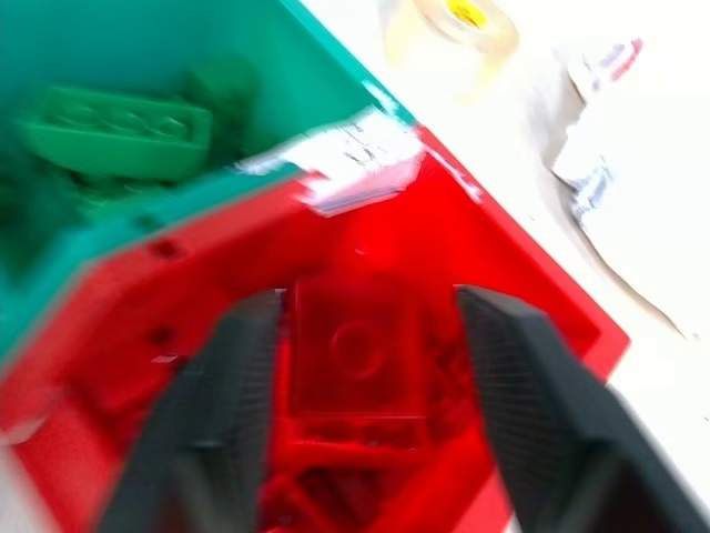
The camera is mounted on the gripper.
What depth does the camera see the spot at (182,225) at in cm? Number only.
11.0
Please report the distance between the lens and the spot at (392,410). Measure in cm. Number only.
14.0
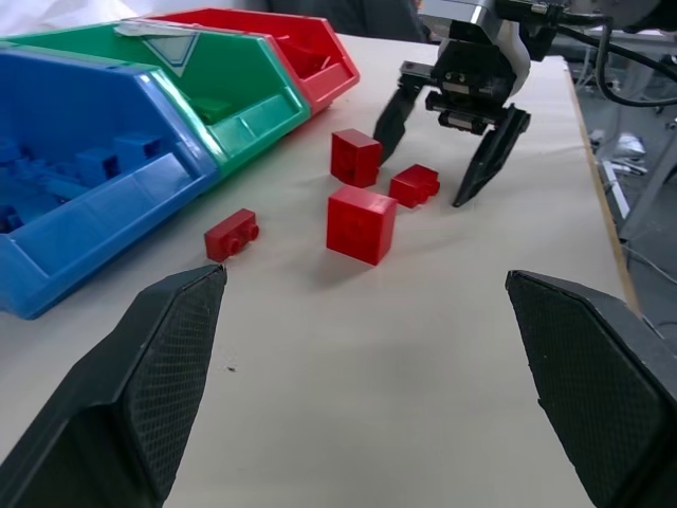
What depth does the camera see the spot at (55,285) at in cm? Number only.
16.3
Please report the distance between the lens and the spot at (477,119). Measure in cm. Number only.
29.3
